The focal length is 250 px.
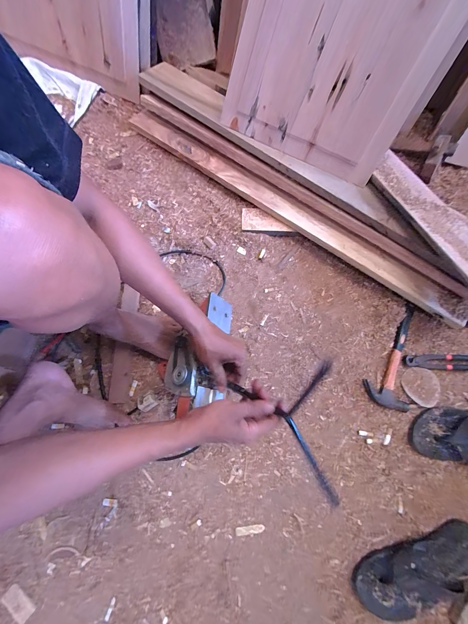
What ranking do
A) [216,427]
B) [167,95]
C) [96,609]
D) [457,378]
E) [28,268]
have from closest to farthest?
1. [28,268]
2. [216,427]
3. [96,609]
4. [457,378]
5. [167,95]

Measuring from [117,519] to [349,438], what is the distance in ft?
1.769

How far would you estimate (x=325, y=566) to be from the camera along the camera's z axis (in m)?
0.527

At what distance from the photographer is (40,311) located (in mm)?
170

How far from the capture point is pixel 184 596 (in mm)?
509

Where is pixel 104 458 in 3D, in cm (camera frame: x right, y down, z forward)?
(-15.0, 17.0, 29.3)

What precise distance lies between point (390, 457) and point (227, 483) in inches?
14.63

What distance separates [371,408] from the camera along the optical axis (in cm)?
60.5

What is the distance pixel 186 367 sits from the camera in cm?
46.6

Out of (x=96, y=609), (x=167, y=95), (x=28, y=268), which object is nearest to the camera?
(x=28, y=268)

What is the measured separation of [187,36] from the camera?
0.824 metres

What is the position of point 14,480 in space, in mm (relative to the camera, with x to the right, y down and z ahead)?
(-215, 166, 248)

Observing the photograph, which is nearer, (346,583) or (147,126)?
(346,583)

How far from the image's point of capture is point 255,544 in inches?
21.19

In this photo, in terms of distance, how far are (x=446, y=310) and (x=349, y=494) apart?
0.478 meters

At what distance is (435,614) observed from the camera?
0.504 metres

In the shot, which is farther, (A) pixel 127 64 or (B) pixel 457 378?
(A) pixel 127 64

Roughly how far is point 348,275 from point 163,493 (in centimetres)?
68.7

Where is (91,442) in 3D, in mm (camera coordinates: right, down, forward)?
(-171, 157, 305)

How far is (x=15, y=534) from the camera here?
530 mm

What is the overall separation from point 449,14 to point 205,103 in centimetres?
54.2

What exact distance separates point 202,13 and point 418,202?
0.877m

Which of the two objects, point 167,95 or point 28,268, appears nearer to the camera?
point 28,268
